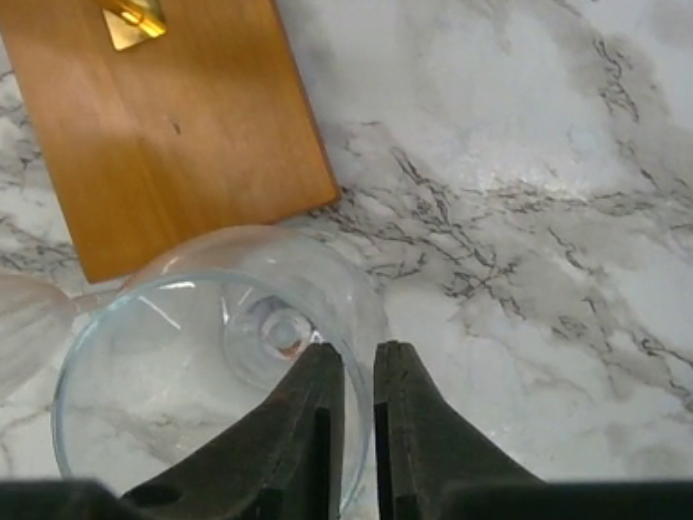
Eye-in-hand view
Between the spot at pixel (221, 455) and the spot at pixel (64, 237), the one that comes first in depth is the spot at pixel (221, 455).
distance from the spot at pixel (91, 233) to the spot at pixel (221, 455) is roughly 0.260 m
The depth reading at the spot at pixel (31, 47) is 0.323 m.
